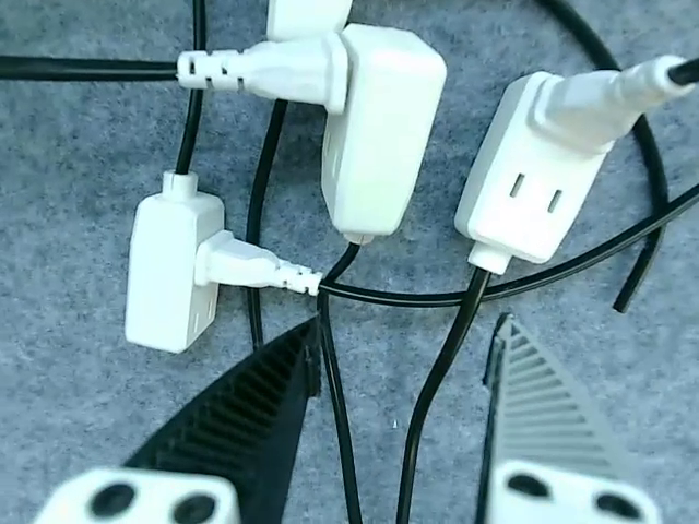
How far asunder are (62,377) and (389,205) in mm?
158

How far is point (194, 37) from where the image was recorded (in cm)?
15.2

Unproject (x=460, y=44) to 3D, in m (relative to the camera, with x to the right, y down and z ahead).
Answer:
(0.033, -0.065, 0.147)

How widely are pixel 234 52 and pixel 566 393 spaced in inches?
4.00

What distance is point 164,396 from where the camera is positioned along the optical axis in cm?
20.0

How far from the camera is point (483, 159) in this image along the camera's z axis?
0.462ft

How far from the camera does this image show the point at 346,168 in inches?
4.71

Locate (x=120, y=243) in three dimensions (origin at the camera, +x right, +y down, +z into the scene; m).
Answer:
(-0.082, -0.007, 0.178)

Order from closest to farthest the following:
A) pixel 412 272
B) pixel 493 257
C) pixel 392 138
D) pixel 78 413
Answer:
1. pixel 392 138
2. pixel 493 257
3. pixel 412 272
4. pixel 78 413

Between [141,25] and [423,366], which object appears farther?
[423,366]

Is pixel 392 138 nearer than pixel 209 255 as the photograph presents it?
Yes

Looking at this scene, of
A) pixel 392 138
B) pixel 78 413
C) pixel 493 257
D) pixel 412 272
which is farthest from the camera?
pixel 78 413

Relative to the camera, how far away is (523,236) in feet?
0.456

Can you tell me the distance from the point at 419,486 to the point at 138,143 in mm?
170

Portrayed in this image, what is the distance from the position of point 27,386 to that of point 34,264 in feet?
0.185

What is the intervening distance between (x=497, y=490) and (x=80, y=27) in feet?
0.560

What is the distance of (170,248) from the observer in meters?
0.148

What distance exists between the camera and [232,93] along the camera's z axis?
158mm

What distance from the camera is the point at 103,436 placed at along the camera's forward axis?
20.9 cm

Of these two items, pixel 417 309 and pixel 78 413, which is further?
pixel 78 413

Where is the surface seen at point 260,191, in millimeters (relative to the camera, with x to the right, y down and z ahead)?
(-29, -23, 162)

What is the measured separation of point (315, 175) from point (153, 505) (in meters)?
0.115

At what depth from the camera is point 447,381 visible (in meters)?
0.187
